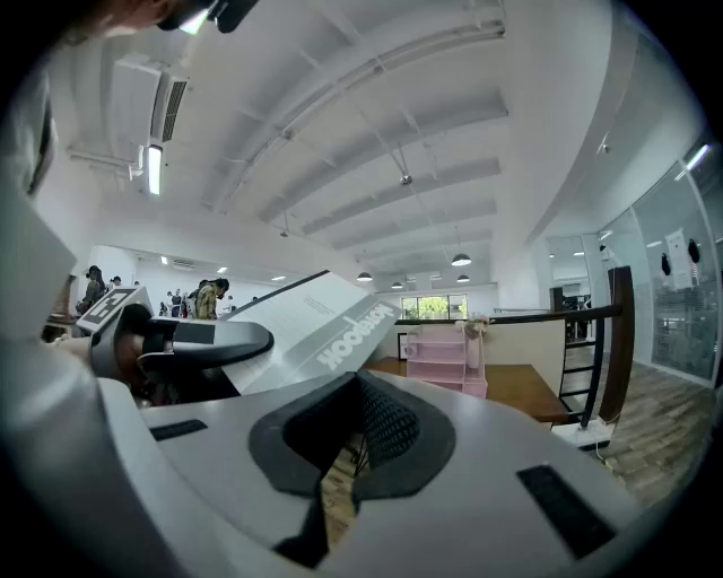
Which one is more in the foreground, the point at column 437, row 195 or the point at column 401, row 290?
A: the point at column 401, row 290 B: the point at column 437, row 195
B
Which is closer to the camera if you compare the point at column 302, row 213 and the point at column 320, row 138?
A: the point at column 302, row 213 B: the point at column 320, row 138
B
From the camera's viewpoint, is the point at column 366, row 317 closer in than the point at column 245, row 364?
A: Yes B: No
B
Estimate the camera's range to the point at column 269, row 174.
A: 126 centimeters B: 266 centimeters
B
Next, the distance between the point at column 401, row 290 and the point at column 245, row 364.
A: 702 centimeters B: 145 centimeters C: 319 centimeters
A
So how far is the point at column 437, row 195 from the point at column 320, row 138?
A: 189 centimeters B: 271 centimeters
B
